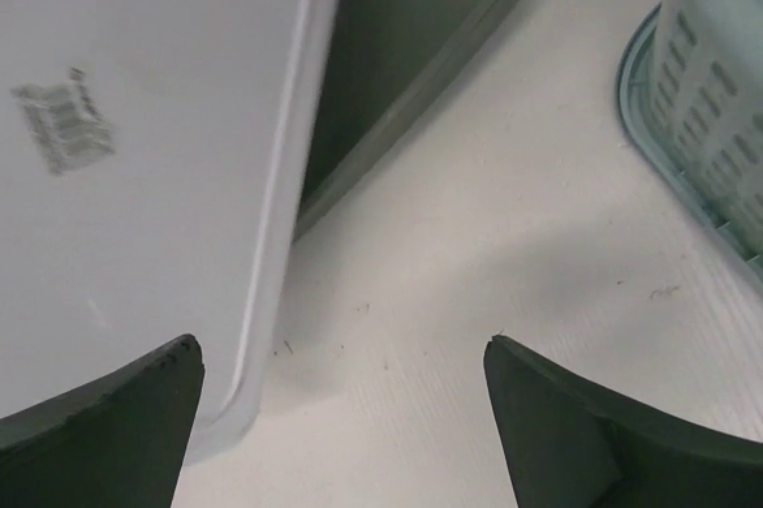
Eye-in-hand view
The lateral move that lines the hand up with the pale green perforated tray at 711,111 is 14.0 centimetres right.
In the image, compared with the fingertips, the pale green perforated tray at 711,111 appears higher.
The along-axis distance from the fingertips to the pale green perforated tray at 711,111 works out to 9.1 centimetres.
